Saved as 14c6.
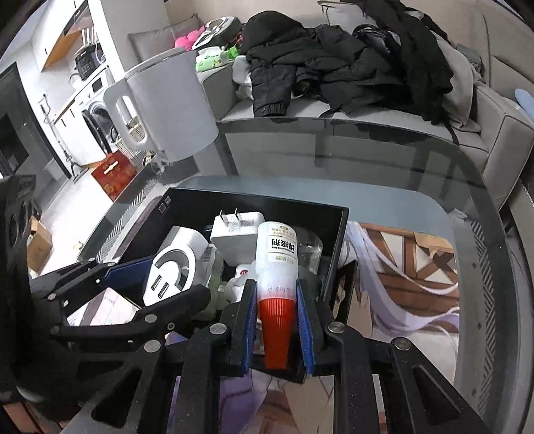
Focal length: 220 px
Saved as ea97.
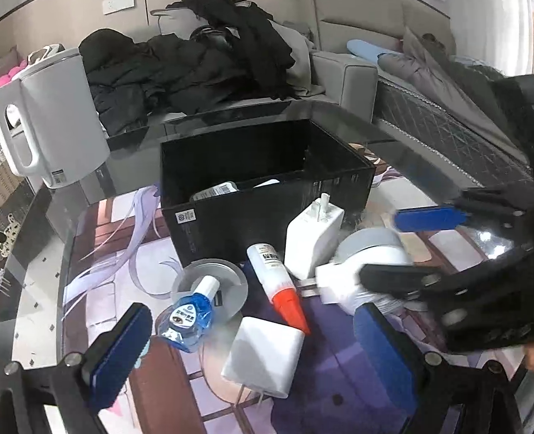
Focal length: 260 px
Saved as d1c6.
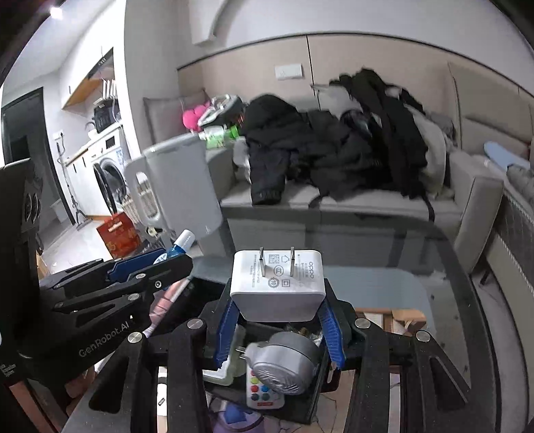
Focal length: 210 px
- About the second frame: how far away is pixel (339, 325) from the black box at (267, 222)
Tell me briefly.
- ~9.7 cm
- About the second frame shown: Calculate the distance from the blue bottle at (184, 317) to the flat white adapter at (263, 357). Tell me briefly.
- roughly 5.3 cm
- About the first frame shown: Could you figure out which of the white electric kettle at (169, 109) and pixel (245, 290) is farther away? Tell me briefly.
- The farther one is the white electric kettle at (169, 109).
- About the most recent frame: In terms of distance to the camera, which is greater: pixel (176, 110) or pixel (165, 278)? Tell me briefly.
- It's pixel (176, 110).
